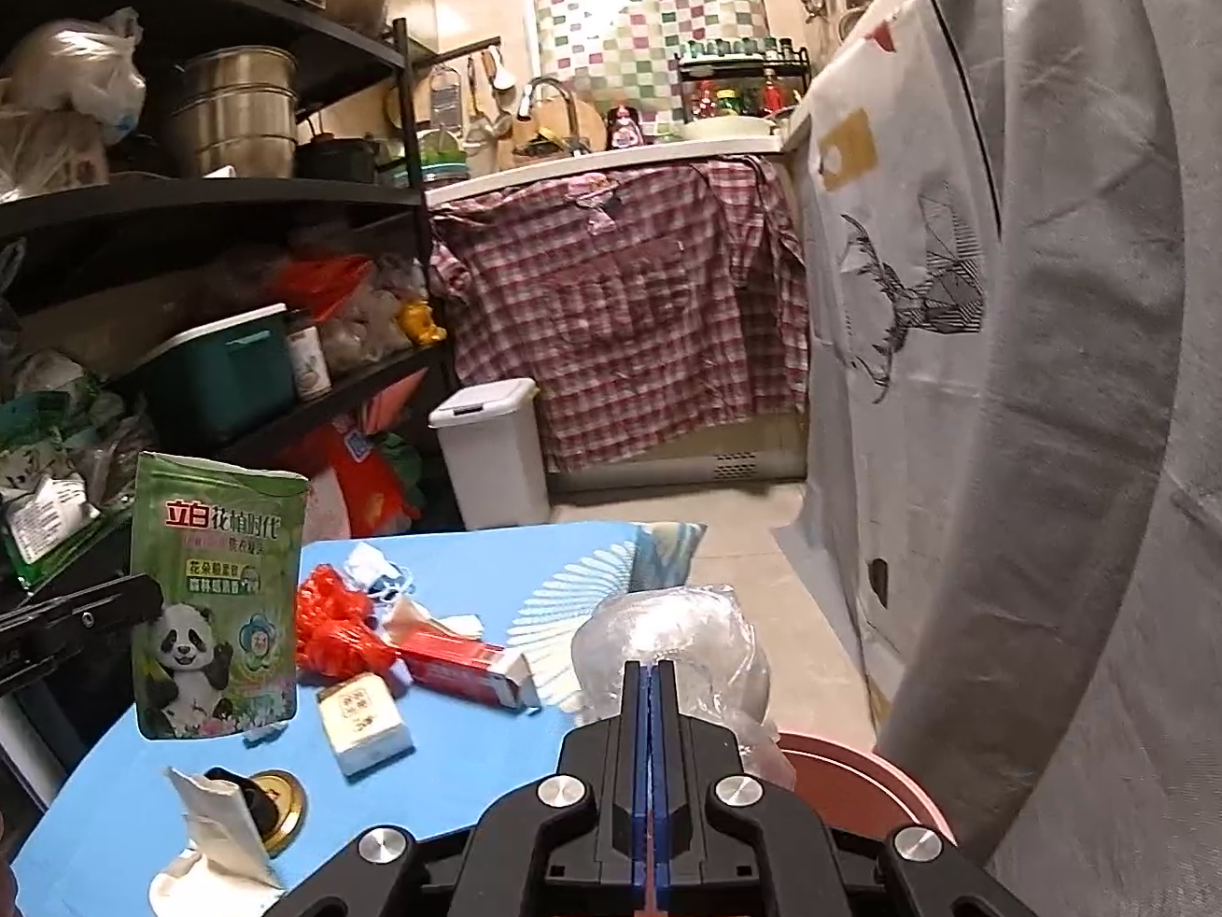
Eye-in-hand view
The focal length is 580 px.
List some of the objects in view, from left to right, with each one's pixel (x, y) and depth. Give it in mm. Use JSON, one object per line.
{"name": "dark green storage box", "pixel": [205, 387], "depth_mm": 565}
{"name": "gold round lid", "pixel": [287, 795], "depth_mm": 294}
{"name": "red plastic bag", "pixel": [318, 289], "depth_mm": 803}
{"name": "red plastic bag", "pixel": [335, 641], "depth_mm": 387}
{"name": "small cream box", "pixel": [363, 726], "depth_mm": 328}
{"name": "red plastic bag", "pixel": [376, 502], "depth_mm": 1024}
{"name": "white trash bin", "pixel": [487, 433], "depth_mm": 1108}
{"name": "red toothpaste box", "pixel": [493, 675], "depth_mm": 361}

